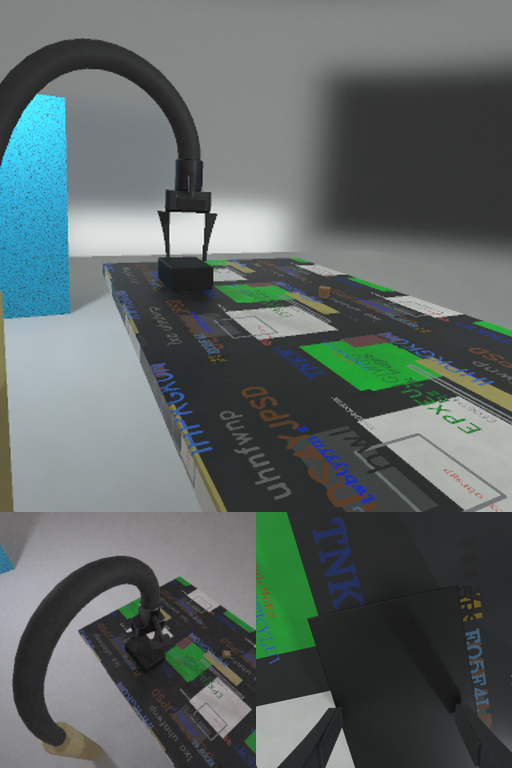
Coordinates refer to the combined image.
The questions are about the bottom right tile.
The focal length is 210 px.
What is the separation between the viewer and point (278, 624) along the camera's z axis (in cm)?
18.1

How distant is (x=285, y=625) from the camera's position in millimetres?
181

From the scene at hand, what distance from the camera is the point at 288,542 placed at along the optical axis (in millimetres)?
167

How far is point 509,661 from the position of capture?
17.6 cm

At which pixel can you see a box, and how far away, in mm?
[399,682], 134 mm

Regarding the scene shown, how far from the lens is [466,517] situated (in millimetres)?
155

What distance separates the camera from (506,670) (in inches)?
7.02

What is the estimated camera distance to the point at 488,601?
16.7 cm

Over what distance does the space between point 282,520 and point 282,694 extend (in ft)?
0.47

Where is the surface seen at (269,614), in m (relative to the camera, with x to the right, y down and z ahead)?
(-0.094, -0.021, 0.180)

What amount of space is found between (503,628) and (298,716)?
0.662ft

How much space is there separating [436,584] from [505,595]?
59 mm

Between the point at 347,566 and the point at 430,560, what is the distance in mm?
66

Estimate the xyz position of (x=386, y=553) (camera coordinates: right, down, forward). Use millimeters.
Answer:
(2, -69, 164)

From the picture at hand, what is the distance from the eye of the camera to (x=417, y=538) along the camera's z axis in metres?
0.16
